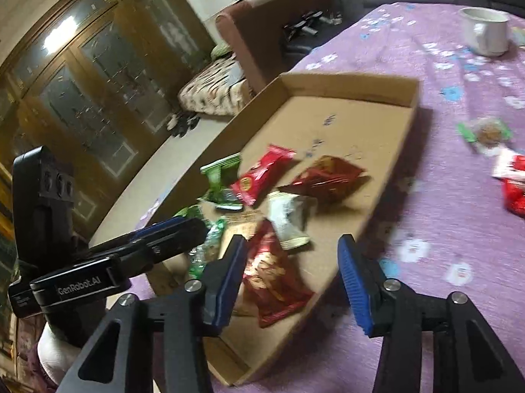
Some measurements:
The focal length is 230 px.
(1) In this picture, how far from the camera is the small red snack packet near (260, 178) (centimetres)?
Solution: 22.5
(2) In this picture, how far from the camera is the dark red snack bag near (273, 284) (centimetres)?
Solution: 14.0
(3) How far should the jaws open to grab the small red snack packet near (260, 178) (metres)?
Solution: 0.026
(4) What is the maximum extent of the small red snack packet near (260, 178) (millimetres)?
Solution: 69
